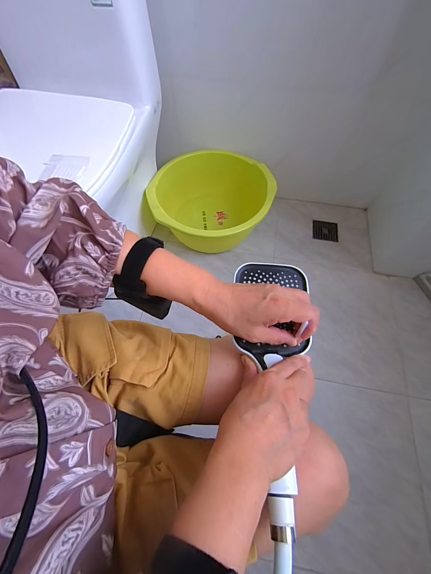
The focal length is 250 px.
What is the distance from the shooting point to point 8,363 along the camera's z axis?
215 millimetres

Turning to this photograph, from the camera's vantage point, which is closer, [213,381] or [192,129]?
[213,381]

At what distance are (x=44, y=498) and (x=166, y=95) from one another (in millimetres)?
1024

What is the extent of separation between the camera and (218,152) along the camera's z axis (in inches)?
36.48

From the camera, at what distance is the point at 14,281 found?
8.16 inches

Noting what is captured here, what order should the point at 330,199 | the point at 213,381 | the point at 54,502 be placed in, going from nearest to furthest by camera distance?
the point at 54,502 → the point at 213,381 → the point at 330,199

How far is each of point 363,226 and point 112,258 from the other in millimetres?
1003

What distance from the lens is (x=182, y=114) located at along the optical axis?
890 mm

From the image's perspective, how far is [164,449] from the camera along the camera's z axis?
0.957 ft

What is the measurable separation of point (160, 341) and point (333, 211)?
38.28 inches

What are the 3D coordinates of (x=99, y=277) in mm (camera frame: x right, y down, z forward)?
(-118, -10, 259)

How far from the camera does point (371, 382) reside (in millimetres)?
735

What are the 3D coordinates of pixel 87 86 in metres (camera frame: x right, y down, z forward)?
(-0.348, -0.543, 0.687)

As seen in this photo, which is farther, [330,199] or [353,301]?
[330,199]

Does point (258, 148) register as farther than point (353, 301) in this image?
Yes

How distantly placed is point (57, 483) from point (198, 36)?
981 mm

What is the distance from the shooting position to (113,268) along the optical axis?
0.255 m

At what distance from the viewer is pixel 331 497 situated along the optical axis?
24.9 centimetres

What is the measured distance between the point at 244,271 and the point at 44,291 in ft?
0.736

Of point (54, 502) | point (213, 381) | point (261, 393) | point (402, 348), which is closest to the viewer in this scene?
point (54, 502)

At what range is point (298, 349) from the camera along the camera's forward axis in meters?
0.305

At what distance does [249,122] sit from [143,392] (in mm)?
956

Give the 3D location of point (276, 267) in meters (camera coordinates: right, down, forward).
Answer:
(0.082, -0.026, 0.340)
